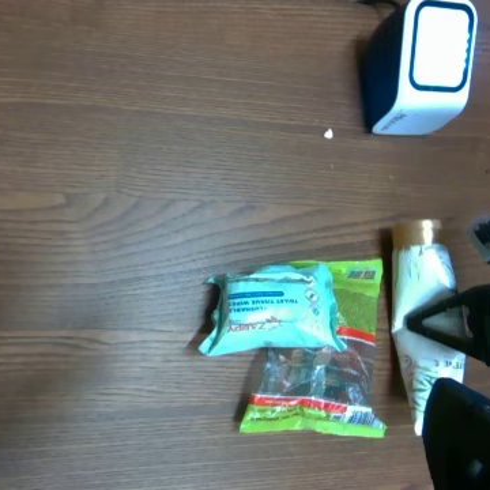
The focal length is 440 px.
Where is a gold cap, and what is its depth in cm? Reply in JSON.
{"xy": [417, 232], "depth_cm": 44.8}
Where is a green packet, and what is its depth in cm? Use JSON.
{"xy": [311, 396], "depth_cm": 40.6}
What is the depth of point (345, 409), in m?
0.405
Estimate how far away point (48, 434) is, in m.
0.376
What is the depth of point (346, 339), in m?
0.412
